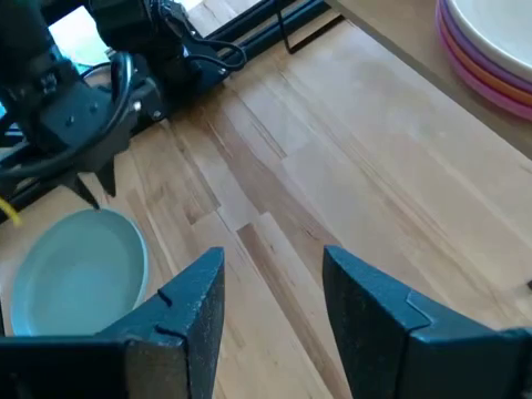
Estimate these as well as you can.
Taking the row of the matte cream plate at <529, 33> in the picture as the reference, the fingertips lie below it.
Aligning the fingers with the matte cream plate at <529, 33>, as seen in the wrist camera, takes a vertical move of 0.074 meters up.
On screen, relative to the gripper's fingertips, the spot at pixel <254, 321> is lower.
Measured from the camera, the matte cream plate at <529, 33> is 0.212 meters away.
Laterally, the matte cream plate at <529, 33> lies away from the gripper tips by 0.160 meters right.
